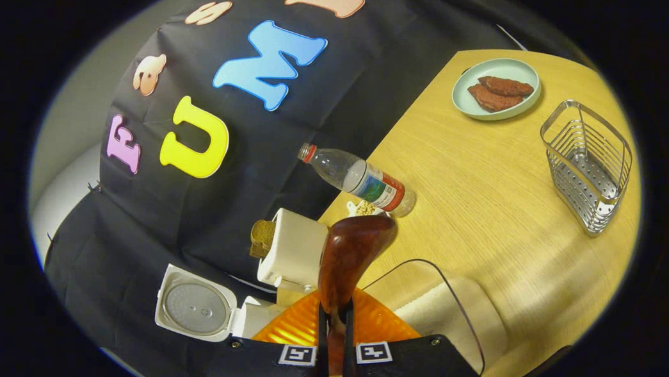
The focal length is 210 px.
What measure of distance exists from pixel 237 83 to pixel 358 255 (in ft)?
2.399

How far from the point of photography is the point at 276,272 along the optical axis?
39.0 cm

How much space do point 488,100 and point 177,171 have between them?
3.328ft

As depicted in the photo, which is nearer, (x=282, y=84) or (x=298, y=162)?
(x=282, y=84)

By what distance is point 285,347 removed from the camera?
0.185ft

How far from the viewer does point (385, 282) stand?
12.40 inches

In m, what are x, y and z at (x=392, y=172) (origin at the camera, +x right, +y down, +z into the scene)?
(0.140, -0.044, 0.489)

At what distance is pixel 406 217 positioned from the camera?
36.5 centimetres

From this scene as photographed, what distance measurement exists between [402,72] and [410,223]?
0.543 m

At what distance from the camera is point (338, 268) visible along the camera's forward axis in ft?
0.278

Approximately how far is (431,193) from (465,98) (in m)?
0.249

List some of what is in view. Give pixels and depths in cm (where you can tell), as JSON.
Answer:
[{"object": "wooden spoon", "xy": [348, 256], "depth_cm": 8.2}, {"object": "tilted plastic bottle", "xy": [358, 180], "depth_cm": 31.1}, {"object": "white toaster", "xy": [292, 248], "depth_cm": 43.2}, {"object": "plate", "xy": [461, 99], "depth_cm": 33.4}, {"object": "wire chopstick holder", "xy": [588, 166]}, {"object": "rice cooker", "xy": [204, 310], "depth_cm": 39.2}]

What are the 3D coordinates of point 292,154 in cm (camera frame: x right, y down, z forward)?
(-14.4, -13.1, 68.7)

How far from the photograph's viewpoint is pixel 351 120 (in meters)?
0.633

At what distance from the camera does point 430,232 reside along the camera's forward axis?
29.6 centimetres

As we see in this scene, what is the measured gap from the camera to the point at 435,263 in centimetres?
25.4

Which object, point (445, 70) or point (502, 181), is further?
point (445, 70)

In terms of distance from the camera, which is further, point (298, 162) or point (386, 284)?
point (298, 162)
